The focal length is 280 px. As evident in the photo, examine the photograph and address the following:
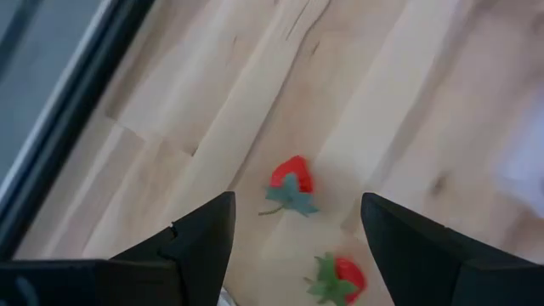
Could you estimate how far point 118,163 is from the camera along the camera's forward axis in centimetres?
24.2

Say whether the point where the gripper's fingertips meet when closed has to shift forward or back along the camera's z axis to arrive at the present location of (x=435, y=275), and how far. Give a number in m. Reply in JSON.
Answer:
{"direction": "back", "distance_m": 0.045}

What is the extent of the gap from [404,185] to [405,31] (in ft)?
0.399

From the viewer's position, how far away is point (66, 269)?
3.4 centimetres

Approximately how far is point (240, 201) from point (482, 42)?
0.747ft

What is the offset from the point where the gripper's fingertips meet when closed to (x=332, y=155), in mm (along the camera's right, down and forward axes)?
(37, -19, 113)

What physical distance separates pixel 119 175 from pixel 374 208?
22.7 cm

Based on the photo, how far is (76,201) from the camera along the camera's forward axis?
0.246 m

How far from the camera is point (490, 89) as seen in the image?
0.210m

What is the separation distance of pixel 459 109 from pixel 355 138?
0.083 metres

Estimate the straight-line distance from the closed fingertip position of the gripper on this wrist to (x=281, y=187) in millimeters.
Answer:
118

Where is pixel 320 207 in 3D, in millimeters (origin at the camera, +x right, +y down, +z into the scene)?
(37, 43, 224)

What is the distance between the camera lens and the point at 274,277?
9.25 inches

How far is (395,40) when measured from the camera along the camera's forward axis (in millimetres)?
217

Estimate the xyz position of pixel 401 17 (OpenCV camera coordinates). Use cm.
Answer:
(10.1, -10.9, 21.6)

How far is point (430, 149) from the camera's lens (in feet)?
0.702

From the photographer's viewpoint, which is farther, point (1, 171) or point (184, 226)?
point (1, 171)

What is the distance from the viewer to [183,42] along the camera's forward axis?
0.237 metres

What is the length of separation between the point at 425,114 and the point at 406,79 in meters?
0.031

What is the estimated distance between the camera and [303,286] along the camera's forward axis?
0.233 metres

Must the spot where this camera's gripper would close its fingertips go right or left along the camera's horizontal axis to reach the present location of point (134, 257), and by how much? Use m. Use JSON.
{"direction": "left", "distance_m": 0.040}

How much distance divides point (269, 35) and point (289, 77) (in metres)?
0.040

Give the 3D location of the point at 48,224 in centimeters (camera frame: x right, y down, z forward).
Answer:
(-20.6, 6.3, 24.8)

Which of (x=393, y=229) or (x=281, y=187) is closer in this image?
(x=393, y=229)
